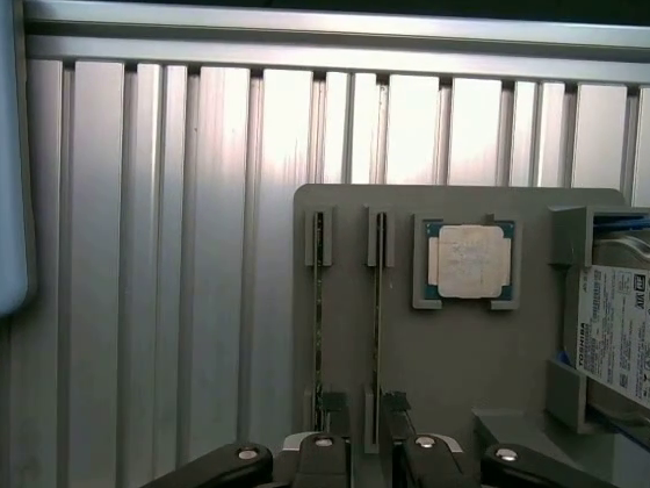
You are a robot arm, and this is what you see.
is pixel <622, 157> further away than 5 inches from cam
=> Yes.
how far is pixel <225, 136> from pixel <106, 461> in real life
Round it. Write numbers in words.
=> Nine inches.
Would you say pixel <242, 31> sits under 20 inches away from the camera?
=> Yes.
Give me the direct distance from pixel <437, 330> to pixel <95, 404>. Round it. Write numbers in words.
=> Nine inches.
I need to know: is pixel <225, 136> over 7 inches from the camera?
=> Yes.
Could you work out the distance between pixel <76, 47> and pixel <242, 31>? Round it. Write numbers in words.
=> Four inches.
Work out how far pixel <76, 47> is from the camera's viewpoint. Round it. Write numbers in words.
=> Twelve inches.
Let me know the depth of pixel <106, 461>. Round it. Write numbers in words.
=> Twelve inches.
